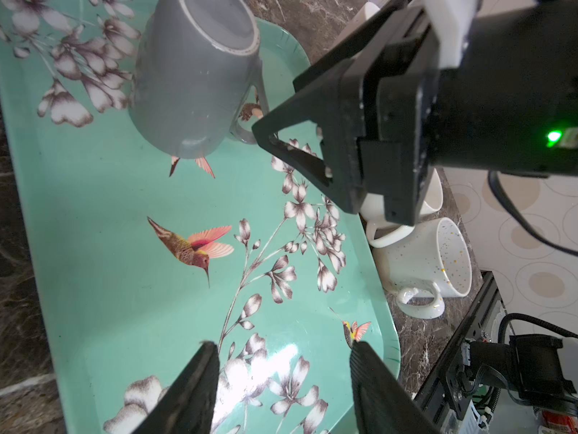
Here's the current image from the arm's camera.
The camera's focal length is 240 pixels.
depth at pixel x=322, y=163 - 5.6 inches
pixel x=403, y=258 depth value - 12.0 inches
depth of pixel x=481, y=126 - 3.6 inches
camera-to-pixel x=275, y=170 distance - 10.8 inches
